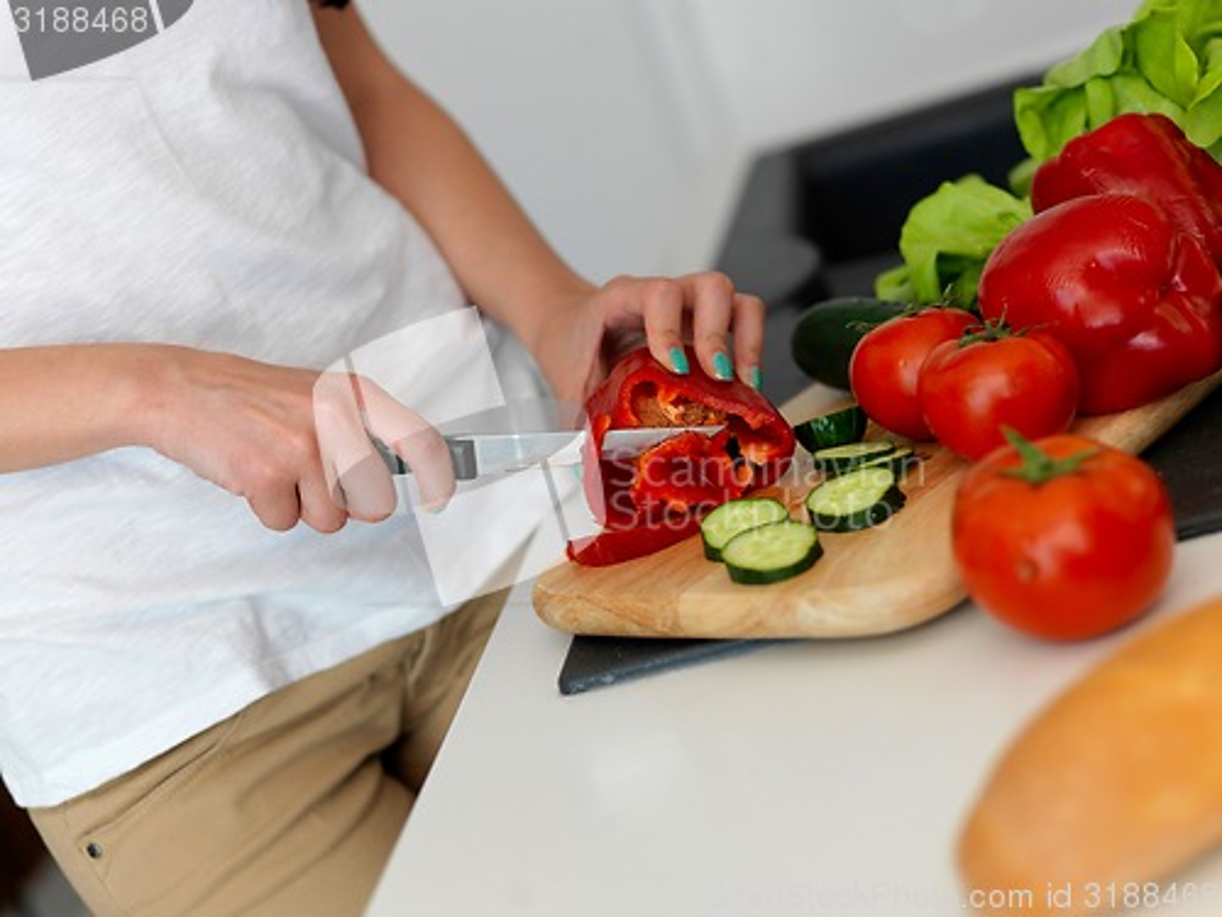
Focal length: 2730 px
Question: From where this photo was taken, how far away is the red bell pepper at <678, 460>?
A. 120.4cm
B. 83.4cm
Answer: A

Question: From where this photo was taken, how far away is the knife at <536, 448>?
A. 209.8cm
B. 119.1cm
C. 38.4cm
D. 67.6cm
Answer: B

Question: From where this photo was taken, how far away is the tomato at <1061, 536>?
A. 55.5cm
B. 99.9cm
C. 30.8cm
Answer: B

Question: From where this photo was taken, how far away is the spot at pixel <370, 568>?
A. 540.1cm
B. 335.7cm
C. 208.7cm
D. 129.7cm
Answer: D

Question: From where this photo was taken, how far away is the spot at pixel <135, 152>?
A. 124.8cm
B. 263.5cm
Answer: A

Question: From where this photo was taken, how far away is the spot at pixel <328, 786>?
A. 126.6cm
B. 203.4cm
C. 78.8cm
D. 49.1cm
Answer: A

